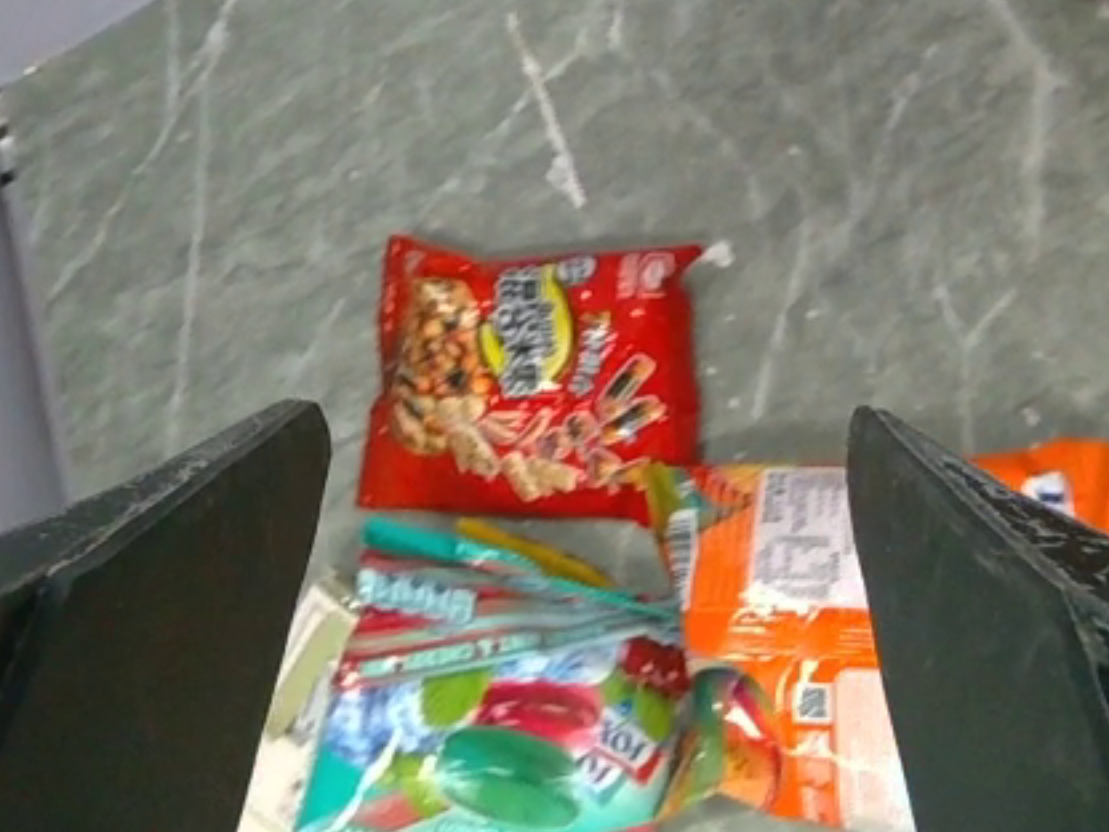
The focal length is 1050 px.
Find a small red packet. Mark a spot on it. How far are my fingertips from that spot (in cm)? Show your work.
Where the fingertips would meet: at (632, 437), depth: about 14.9 cm
Small red packet: at (539, 377), depth: about 40.7 cm
Forward = object depth - fingertip depth = 40.7 - 14.9 = 25.8 cm
Right of the fingertips: about -3.4 cm
Down from the fingertips: about 0.9 cm
Distance = sqrt(forward^2 + right^2 + down^2) = sqrt(25.8^2 + (-3.4)^2 + 0.9^2) = 26.0 cm
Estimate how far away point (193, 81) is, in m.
0.533
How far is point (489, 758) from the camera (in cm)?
34.9
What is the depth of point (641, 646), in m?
0.373
